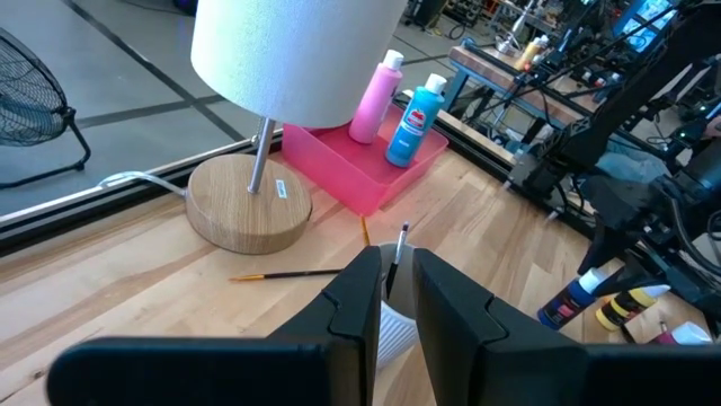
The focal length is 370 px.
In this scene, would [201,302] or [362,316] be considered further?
[201,302]

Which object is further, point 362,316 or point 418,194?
point 418,194

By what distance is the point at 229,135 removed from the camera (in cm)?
213.2

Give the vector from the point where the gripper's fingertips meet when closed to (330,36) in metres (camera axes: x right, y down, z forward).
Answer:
(-0.033, -0.139, 0.147)

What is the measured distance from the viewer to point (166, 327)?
30.8 centimetres

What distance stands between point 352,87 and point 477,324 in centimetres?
26.9

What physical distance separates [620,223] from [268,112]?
13.72 inches

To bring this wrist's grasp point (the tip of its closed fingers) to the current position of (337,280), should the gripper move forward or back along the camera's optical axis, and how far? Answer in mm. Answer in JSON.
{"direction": "back", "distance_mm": 28}

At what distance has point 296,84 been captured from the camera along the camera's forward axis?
0.271m

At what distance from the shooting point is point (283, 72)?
26.5 centimetres

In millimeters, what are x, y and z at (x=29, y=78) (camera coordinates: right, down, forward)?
(-1115, -428, 1210)

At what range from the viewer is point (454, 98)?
6.437 ft

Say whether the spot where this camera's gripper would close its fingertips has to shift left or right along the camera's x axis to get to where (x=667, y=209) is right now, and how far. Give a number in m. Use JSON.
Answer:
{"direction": "right", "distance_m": 0.283}

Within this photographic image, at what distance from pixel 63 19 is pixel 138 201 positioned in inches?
117.13

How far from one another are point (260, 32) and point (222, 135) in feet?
6.640

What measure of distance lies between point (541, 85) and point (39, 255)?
6.119 feet

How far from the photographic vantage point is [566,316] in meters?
0.460

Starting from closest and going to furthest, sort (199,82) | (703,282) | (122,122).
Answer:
(703,282), (122,122), (199,82)

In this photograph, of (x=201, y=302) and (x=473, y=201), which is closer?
(x=201, y=302)

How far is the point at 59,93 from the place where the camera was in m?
1.259

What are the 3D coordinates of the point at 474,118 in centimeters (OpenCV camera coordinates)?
(86.6, -67.3, 281.3)

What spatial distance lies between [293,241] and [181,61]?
107.24 inches

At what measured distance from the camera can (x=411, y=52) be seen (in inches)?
182.72

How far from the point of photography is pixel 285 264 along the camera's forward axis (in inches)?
15.95

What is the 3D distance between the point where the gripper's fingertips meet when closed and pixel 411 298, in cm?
25.4

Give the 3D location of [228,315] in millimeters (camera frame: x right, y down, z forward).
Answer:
(-125, 101, 337)

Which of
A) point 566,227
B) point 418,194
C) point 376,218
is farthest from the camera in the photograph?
point 566,227
